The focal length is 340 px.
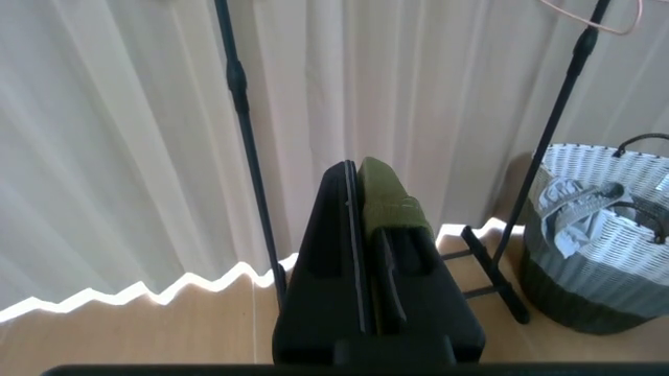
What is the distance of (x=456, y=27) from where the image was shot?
83.3 centimetres

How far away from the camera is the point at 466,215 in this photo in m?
1.330

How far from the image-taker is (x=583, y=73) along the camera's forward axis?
97.1 cm

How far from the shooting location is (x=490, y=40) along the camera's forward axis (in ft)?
2.879

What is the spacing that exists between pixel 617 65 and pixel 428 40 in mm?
584

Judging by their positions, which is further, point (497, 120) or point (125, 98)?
point (497, 120)

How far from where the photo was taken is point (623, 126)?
3.728 feet

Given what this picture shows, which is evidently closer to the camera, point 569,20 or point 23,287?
point 569,20

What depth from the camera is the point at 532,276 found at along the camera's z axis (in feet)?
3.666

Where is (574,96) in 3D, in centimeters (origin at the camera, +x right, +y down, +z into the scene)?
(72.4, -26.8, 101.7)

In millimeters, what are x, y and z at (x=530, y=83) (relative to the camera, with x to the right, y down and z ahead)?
(571, -297, 981)

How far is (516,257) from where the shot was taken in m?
1.283

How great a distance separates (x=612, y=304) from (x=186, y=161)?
1.226m

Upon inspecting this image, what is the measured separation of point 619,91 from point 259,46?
106.8 cm

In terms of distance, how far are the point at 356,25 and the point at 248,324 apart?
978mm

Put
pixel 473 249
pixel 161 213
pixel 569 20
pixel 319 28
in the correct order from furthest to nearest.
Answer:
pixel 473 249
pixel 161 213
pixel 569 20
pixel 319 28

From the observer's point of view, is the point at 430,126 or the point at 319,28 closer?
the point at 319,28

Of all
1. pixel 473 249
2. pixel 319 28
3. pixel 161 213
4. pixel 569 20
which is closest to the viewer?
pixel 319 28

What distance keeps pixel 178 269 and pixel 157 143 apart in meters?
0.586

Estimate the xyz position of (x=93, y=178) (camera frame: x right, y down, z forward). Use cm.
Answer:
(-62.1, -2.3, 89.9)

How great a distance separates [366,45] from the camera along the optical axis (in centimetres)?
83.8

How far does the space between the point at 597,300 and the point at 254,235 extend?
103.7 centimetres

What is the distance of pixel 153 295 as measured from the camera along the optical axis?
4.102 feet
